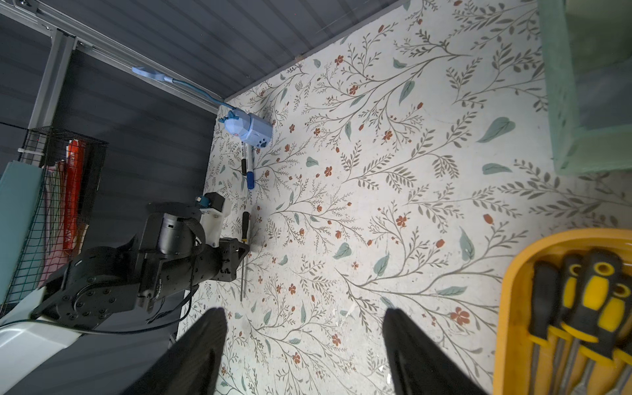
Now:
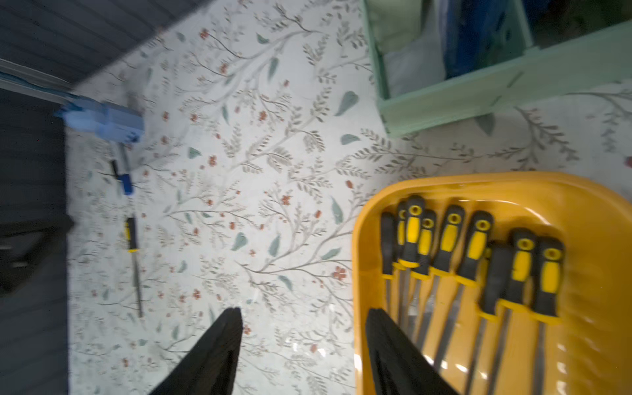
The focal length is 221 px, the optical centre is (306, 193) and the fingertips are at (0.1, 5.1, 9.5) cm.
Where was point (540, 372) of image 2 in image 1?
out of view
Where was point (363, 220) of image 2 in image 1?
[520, 266]
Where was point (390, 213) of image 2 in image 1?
[551, 263]
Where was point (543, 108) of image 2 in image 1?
out of view
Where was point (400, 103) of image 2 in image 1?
[606, 135]
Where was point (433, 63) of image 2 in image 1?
out of view
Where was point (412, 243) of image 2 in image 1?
[591, 310]
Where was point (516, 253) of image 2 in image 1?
out of view
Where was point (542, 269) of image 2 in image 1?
out of view
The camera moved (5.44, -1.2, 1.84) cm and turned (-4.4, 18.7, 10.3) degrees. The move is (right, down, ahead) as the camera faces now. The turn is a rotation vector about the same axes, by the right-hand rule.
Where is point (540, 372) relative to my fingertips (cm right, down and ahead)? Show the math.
Same point in image 1: out of view, so can't triangulate
Estimated depth ≈ 17.9 cm
Right of the camera ≈ 19.0 cm
Down from the camera ≈ 13.5 cm
Offset = (right, down, depth) − fingertips = (19.0, 13.5, 17.9) − (0.1, 5.1, 9.5) = (18.9, 8.4, 8.4) cm
Between the fingers? no
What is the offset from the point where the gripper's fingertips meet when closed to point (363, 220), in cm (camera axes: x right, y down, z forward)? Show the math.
Same point in image 1: (520, 266)
Lens distortion: small
Without the rotation = (520, 266) rotated by (4.4, -18.7, -10.3) degrees = (415, 210)
Parallax in x = 415 − 363 = 52 px
Pixels from centre = 415 − 306 = 109 px
Depth = (focal length × move right − pixels from centre × move ahead) / parallax = (221 × 5.44 − 109 × 1.84) / 52 = (1202.24 − 200.56) / 52 = 1001.68 / 52 = 19.3 cm
Right of the camera ≈ 5.0 cm
Down from the camera ≈ 2.2 cm
Offset = (right, down, depth) − fingertips = (5.0, 2.2, 19.3) − (0.1, 5.1, 9.5) = (4.9, -2.9, 9.8) cm
Between the fingers? no
